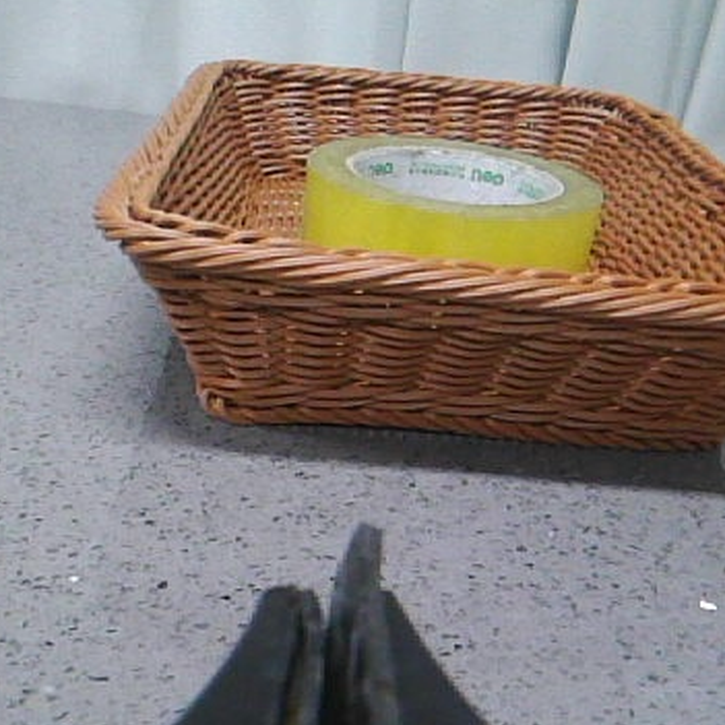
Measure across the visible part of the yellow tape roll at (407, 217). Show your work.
Real span ≈ 10.3 cm
Edge pixels: (307, 184), (599, 215)
Apparent span = sqrt((599 - 307)^2 + (215 - 184)^2) = 294 px
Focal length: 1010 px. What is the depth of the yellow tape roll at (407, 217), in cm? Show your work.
Distance from the camera = focal length * real span / apparent span = 1010 * 10.3 / 294 = 35.4 cm
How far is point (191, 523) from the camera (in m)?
0.268
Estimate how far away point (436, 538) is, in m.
0.275
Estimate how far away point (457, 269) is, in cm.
26.9
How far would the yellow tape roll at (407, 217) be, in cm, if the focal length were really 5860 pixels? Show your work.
Distance from the camera = focal length * real span / apparent span = 5860 * 10.3 / 294 = 205.3 cm
